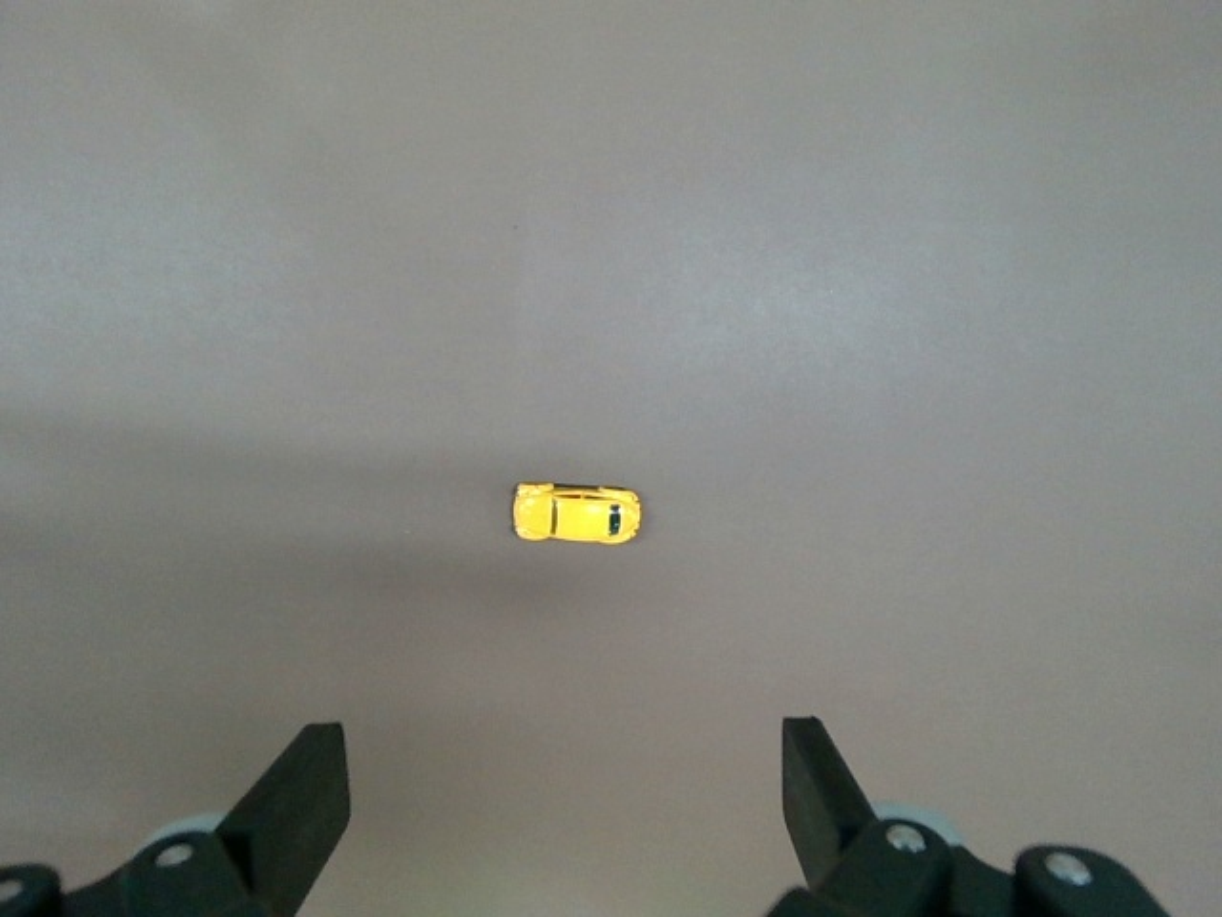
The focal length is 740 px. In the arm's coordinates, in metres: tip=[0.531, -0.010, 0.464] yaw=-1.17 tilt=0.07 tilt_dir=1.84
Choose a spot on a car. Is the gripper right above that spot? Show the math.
Car: at (548, 511)
Where the gripper would land: (634, 472)
Gap right in the image: about -0.068 m
Gap up in the image: about -0.025 m
Image right, in the arm's axes = (cos(yaw), sin(yaw)) = (cos(-1.17), sin(-1.17)) = (0.390, -0.921)
Image up, in the arm's axes = (-sin(yaw), cos(yaw)) = (0.921, 0.390)
Move = gap right * image right + gap up * image up = -0.068 * (0.390, -0.921) + (-0.025) * (0.921, 0.390) = (-0.050, 0.053) m
Goal = tip + move = (0.531, -0.010) + (-0.050, 0.053) = (0.481, 0.043) m
Length of the move = sqrt((-0.050)^2 + 0.053^2) = 0.073 m
Lined up (within 0.02 m)? 0.073 >= 0.02, so no
